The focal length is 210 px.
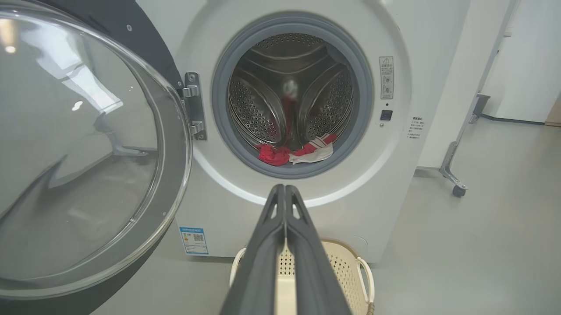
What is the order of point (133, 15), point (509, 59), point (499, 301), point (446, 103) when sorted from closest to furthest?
point (133, 15) < point (499, 301) < point (446, 103) < point (509, 59)

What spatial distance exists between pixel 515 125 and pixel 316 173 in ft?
11.81

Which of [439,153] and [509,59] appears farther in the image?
[509,59]

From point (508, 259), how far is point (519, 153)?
1556 millimetres

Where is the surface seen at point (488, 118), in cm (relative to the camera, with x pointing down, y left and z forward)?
(-64.4, -260.9, 260.7)

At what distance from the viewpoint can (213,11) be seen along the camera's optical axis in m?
0.36

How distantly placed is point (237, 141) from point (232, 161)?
0.05 metres

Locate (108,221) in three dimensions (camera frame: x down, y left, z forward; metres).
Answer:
(0.066, 0.217, 0.264)

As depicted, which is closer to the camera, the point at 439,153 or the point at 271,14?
the point at 271,14

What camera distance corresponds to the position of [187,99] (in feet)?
1.31

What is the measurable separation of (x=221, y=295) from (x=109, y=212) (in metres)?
0.39

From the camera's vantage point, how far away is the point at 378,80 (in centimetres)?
40.5

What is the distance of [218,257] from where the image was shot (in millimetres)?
651

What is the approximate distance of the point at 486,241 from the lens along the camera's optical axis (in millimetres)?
768

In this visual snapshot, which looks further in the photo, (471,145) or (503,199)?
(471,145)

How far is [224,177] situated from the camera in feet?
1.68

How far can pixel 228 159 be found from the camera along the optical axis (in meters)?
0.49

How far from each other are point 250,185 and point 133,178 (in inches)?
10.36

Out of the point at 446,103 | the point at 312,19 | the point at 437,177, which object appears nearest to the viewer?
the point at 312,19

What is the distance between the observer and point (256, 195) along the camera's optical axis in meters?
0.53

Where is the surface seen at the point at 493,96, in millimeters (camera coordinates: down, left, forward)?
(-877, -2563, 2480)

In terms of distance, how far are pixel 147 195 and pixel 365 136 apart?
0.41 metres

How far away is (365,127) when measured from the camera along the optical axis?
0.45m
